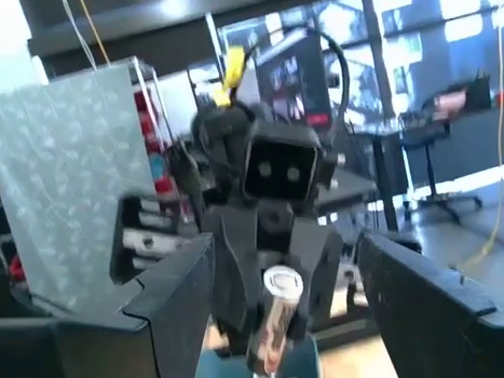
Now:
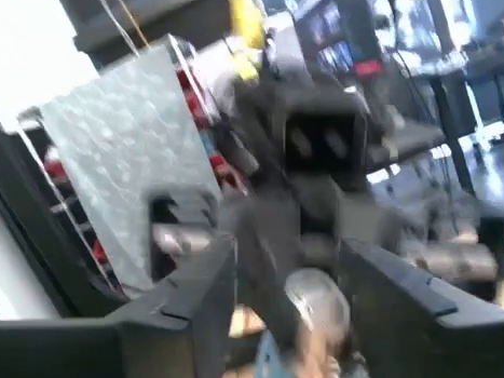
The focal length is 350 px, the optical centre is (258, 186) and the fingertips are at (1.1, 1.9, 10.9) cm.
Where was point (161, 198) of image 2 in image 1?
[133, 199]
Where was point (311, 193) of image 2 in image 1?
[268, 215]
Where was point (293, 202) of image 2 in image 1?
[252, 220]
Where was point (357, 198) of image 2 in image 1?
[309, 224]
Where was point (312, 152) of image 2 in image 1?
[271, 176]
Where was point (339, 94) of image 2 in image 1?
[299, 130]
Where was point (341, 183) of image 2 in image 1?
[295, 209]
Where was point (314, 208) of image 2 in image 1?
[271, 229]
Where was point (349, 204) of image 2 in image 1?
[301, 229]
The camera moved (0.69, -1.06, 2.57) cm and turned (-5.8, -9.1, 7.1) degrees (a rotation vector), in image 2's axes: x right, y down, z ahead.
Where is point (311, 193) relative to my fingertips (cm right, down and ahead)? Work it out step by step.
In image 1: (268, 215)
Lens distortion: small
Without the rotation = (268, 215) rotated by (5.8, 9.1, -7.1) degrees = (326, 175)
Shift in y = 175 - 193 = -18 px
Pixels from centre = 175 - 186 = -11 px
Depth = (focal length * move down - pixels from centre * move ahead) / shift = (350 * (-1.06) - (-11) * 2.57) / (-18) = (-371 - (-28.27)) / (-18) = -342.73 / (-18) = 19.0 cm
Right of the camera = (x - centre x) * depth / focal length = (311 - 258) * 19.0 / 350 = 2.9 cm
Down from the camera = (y - centre y) * depth / focal length = (193 - 186) * 19.0 / 350 = 0.4 cm
Offset = (right, down, depth) - fingertips = (2.9, 0.4, 19.0) - (1.1, 1.9, 10.9) = (1.8, -1.5, 8.1) cm
If I closed now, would that point be between the fingertips? no
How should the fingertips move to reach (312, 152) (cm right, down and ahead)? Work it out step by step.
In image 1: (271, 176)
Lens distortion: small, but the parallax is too slight for a reliable depth
Estimated depth: about 19.3 cm
Right of the camera = (x - centre x) * depth / focal length = (312 - 258) * 19.3 / 350 = 3.0 cm
Down from the camera = (y - centre y) * depth / focal length = (152 - 186) * 19.3 / 350 = -1.9 cm
Offset = (right, down, depth) - fingertips = (3.0, -1.9, 19.3) - (1.1, 1.9, 10.9) = (1.9, -3.8, 8.4) cm
If I closed now, would that point be between the fingertips? no
